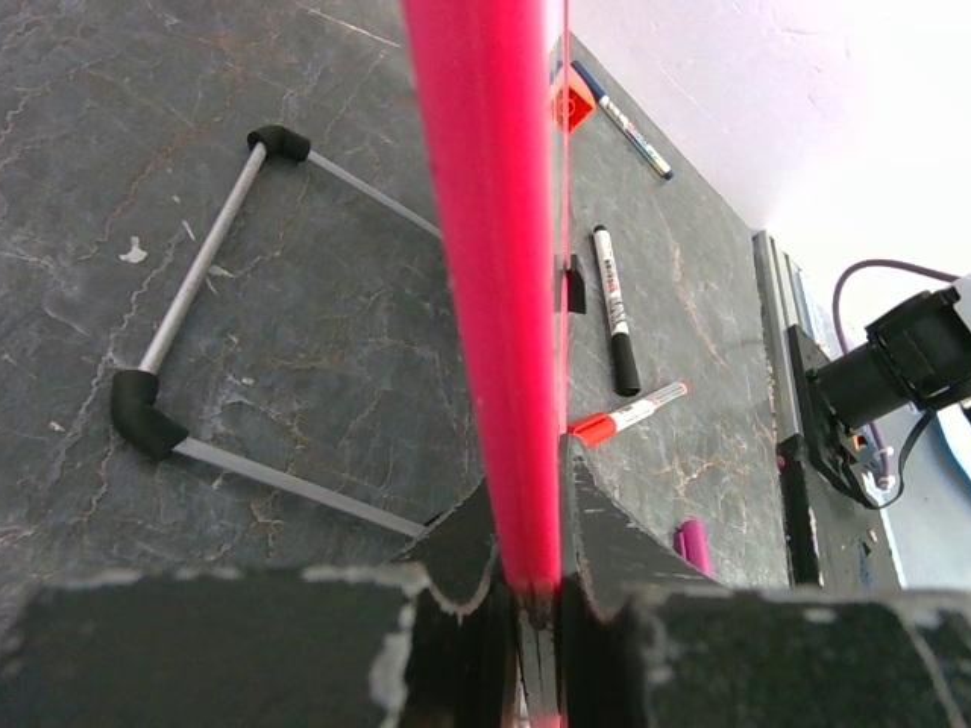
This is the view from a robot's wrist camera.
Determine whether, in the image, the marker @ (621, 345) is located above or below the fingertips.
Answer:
Above.
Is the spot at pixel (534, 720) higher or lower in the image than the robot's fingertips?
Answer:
Lower.
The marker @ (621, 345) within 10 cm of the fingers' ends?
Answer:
No.
